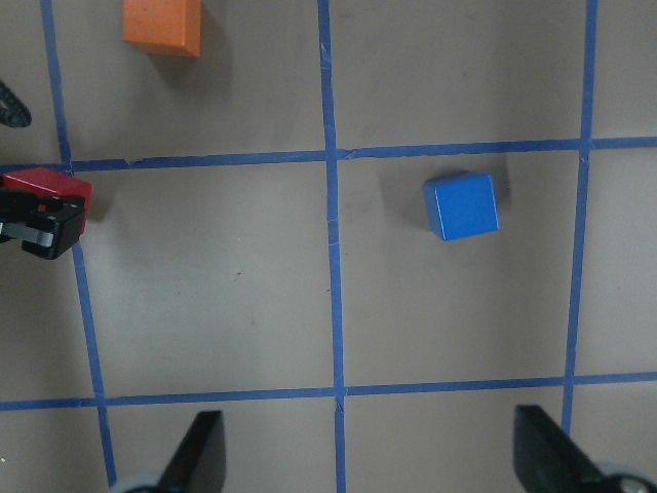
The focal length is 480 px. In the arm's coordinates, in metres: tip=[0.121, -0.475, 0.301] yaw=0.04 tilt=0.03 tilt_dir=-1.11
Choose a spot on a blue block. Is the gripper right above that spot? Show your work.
Blue block: pixel (462, 210)
Going straight down, the gripper lands at: (340, 263)
Error right in the picture ≈ 0.103 m
Error up in the picture ≈ 0.053 m
Picture right, in the arm's axes = (cos(yaw), sin(yaw)) = (cos(0.04), sin(0.04)) = (0.999, 0.040)
Picture up, in the arm's axes = (-sin(yaw), cos(yaw)) = (-0.040, 0.999)
Move = error right * picture right + error up * picture up = 0.103 * (0.999, 0.040) + 0.053 * (-0.040, 0.999) = (0.101, 0.057) m
New position = tip + move = (0.121, -0.475) + (0.101, 0.057) = (0.222, -0.418) m
Distance to move = sqrt(0.101^2 + 0.057^2) = 0.116 m
Lined up (within 0.02 m)? 0.116 >= 0.02, so no
